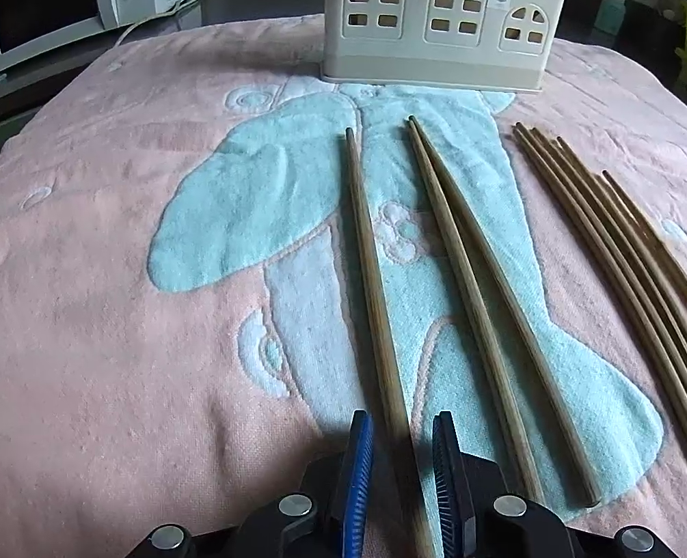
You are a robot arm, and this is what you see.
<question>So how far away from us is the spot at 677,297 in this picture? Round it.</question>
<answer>0.16m</answer>
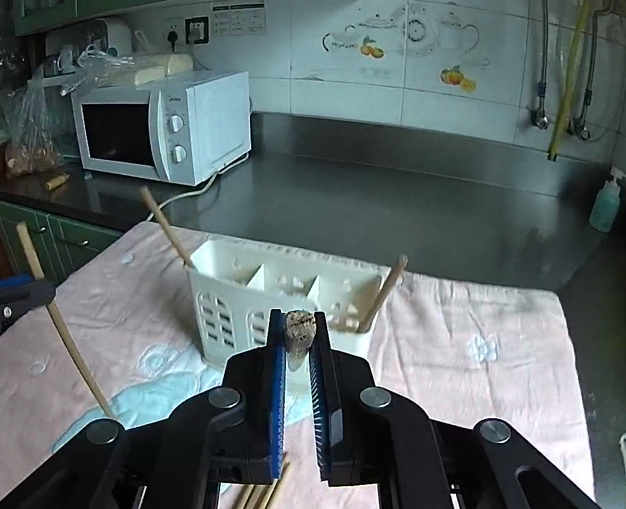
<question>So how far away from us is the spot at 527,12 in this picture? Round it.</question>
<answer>0.76m</answer>
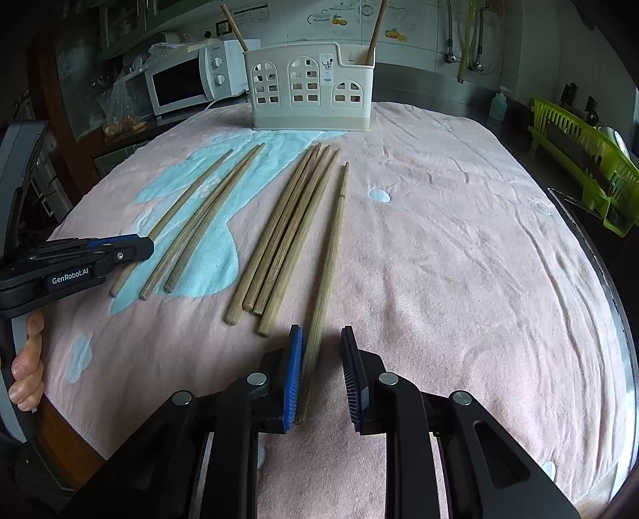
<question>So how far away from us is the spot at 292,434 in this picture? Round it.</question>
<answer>0.10m</answer>
